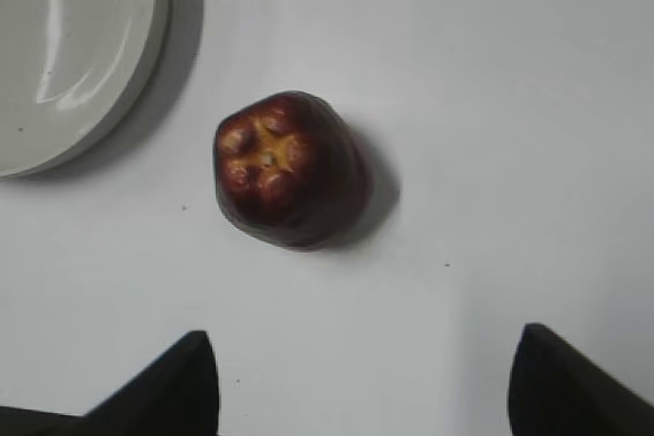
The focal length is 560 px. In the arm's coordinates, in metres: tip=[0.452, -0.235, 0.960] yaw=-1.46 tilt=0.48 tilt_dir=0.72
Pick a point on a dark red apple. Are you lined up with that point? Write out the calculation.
Dark red apple: at (291, 170)
Going straight down, the gripper lands at: (458, 291)
Error right in the image ~ -0.059 m
Error up in the image ~ 0.056 m
Image right, in the arm's axes = (cos(yaw), sin(yaw)) = (cos(-1.46), sin(-1.46)) = (0.111, -0.994)
Image up, in the arm's axes = (-sin(yaw), cos(yaw)) = (0.994, 0.111)
Move = error right * image right + error up * image up = -0.059 * (0.111, -0.994) + 0.056 * (0.994, 0.111) = (0.049, 0.065) m
Goal = tip + move = (0.452, -0.235) + (0.049, 0.065) = (0.501, -0.170) m
Distance to move = sqrt(0.049**2 + 0.065**2) = 0.081 m
Lined up (within 0.02 m)? 0.081 >= 0.02, so no
